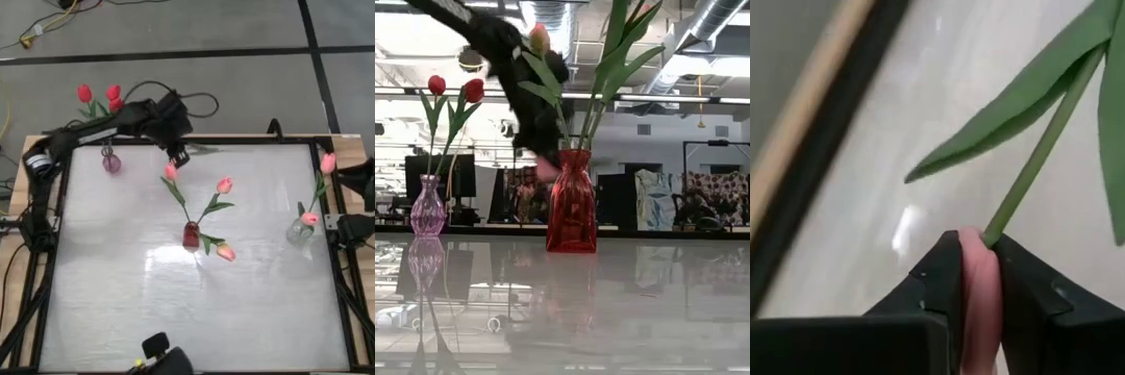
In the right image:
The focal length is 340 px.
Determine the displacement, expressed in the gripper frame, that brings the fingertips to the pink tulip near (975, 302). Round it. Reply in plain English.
You'd move 0 inches to the left, 0 inches down and 1 inch back.
